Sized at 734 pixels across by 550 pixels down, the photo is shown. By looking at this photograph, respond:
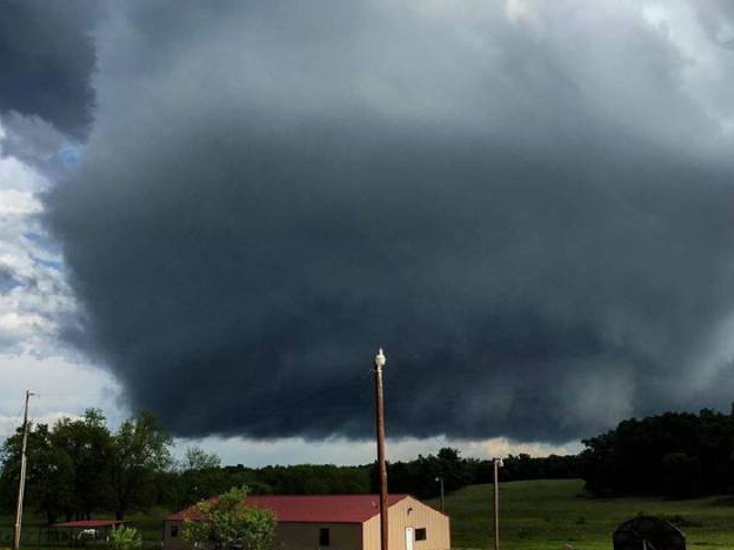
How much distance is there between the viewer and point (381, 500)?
89.1 feet

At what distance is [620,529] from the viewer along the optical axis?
13976mm

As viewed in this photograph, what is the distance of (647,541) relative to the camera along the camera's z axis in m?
14.1

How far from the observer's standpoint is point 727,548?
73.8 meters

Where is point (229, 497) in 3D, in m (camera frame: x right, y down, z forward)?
(-10.93, 17.80, 63.21)

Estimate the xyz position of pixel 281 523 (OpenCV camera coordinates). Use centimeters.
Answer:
(-833, 2432, 7734)

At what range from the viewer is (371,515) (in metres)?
74.3

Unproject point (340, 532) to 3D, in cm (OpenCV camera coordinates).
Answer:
(-247, 2410, 7383)

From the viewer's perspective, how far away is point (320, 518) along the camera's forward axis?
7609 cm

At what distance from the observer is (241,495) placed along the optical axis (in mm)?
63397

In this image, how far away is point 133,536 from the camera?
6368 centimetres

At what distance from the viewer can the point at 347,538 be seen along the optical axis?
73.3 m

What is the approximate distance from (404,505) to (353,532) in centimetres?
776
